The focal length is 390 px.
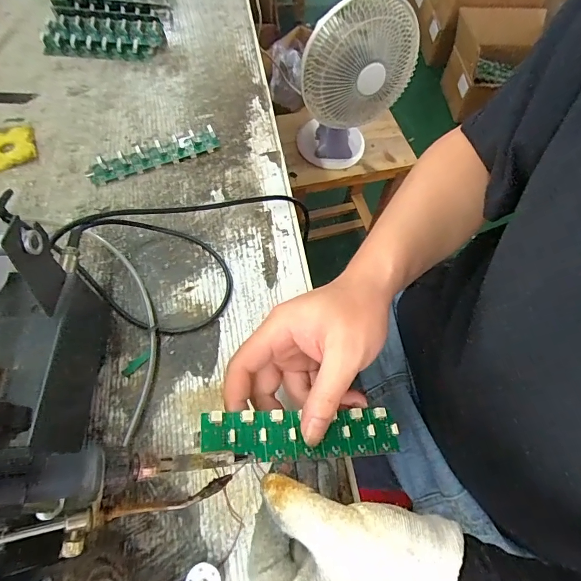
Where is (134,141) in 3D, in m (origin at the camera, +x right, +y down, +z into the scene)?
(-0.173, -0.166, 0.429)

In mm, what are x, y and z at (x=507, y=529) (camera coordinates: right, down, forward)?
(201, 221, 356)

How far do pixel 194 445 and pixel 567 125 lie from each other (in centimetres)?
34.3

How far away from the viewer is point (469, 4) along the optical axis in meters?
1.28

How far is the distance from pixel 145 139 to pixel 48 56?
0.20m

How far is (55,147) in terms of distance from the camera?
423mm

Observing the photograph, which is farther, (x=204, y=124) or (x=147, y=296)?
(x=204, y=124)

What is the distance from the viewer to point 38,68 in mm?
478

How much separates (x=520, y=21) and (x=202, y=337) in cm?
161.5

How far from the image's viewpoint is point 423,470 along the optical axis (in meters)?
0.42

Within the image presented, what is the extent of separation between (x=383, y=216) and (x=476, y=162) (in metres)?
0.09

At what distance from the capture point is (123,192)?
39.9 cm

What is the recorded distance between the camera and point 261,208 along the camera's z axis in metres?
0.40

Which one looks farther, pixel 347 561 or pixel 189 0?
pixel 189 0

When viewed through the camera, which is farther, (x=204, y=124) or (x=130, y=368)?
(x=204, y=124)

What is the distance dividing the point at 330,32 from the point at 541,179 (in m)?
0.46

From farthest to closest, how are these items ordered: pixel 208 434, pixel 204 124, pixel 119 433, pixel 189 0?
pixel 189 0 → pixel 204 124 → pixel 119 433 → pixel 208 434

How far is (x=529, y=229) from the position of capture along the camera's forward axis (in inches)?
11.08

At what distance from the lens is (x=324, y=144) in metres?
0.82

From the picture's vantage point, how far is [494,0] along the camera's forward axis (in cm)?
129.5

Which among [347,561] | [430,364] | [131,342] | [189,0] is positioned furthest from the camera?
[189,0]

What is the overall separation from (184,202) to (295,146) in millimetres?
519

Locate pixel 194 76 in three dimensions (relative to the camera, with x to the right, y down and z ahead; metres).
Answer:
(-0.119, -0.267, 0.479)
